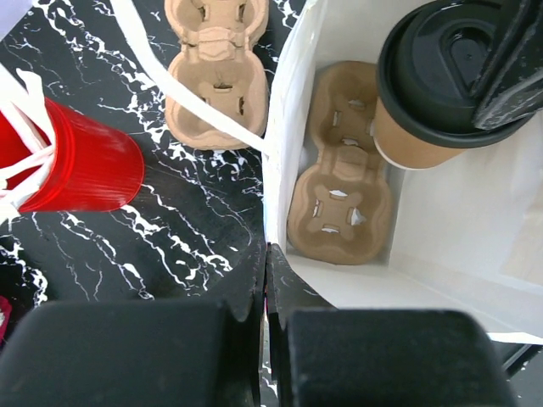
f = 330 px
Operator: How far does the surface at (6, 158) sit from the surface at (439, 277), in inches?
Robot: My estimate is 16.4 in.
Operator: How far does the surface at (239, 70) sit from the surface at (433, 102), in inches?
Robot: My estimate is 9.7 in.
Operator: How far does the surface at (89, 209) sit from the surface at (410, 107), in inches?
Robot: My estimate is 13.3 in.
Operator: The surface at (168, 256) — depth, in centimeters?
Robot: I'd say 41.4 cm.
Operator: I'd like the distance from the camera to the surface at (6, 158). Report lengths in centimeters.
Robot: Estimated at 32.5 cm.
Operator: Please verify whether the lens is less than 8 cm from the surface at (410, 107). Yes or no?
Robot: no
